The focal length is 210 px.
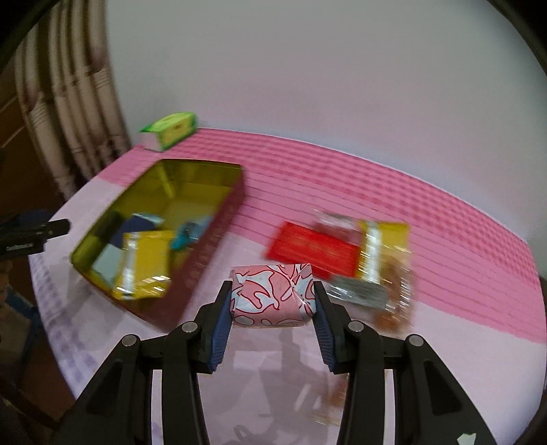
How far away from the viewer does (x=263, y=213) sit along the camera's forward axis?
29.0cm

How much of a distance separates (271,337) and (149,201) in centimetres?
28.4

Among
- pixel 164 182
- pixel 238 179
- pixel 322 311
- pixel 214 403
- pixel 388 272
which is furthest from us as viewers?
pixel 164 182

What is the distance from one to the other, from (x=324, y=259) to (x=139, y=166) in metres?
0.442

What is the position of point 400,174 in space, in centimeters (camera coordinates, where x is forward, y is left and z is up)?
(36.8, -26.7, 12.0)

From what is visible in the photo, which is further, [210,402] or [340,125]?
[340,125]

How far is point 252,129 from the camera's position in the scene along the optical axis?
1.569ft

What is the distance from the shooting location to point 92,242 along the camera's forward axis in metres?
0.211

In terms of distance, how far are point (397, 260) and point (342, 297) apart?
85 mm

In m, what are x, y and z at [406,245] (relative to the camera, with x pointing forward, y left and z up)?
(0.219, -0.164, -0.016)

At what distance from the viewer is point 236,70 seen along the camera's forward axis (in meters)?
0.378

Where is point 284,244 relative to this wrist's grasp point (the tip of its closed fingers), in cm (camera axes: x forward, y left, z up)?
(10.8, -1.3, 2.2)

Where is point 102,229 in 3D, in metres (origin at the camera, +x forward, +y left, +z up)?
(0.227, 0.240, 0.003)

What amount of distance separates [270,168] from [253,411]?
0.356 metres

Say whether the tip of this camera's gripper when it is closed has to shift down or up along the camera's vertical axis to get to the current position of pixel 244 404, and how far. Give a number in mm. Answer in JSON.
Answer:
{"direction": "down", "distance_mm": 112}

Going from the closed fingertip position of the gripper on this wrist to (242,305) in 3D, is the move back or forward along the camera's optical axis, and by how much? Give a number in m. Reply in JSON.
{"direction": "back", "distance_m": 0.031}

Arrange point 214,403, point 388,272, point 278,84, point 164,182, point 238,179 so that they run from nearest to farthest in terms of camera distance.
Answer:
point 214,403 → point 388,272 → point 238,179 → point 164,182 → point 278,84

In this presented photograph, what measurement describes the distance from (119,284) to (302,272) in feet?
0.653

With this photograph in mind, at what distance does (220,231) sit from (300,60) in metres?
0.365

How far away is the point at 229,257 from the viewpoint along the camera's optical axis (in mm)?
242

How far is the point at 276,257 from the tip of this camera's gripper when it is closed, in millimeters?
104

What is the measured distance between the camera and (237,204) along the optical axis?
0.908 ft

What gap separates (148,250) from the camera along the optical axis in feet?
0.720

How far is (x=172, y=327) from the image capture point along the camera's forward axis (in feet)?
0.577

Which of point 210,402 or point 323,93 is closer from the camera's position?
point 210,402

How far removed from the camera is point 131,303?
0.179 metres
